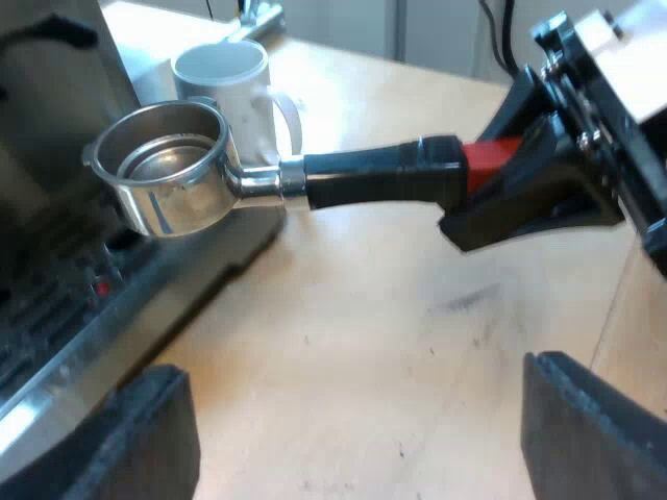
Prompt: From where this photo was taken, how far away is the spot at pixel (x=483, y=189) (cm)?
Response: 27.2 centimetres.

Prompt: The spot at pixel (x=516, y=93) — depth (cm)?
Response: 28.1 centimetres.

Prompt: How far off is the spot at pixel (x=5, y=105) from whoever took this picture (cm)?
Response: 40.6 centimetres.

